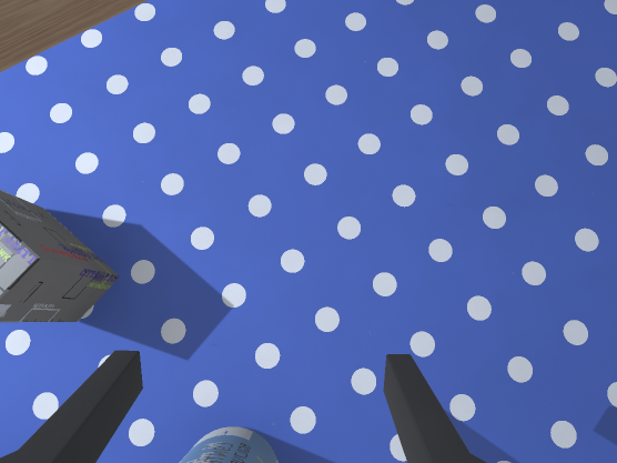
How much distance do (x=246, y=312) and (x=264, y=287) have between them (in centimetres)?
1.8

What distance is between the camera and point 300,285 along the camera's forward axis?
0.232 m

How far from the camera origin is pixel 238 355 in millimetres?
223

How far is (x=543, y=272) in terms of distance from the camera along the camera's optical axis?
0.234m

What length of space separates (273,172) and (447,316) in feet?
0.449

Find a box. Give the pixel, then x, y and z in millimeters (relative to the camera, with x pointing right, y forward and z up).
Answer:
[19,259], at (-120, 162, -12)

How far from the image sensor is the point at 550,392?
219 mm

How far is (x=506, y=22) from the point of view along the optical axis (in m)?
0.272

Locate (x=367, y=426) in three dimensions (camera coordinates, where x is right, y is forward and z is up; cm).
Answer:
(3.3, 21.5, -10.9)

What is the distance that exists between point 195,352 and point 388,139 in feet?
0.577

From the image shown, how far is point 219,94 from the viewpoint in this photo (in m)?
0.259

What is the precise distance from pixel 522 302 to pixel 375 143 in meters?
0.130

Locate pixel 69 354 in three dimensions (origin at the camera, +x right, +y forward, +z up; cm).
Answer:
(-13.7, 22.3, -7.1)

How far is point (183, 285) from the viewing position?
23.1 centimetres

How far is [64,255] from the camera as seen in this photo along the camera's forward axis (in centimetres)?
18.9
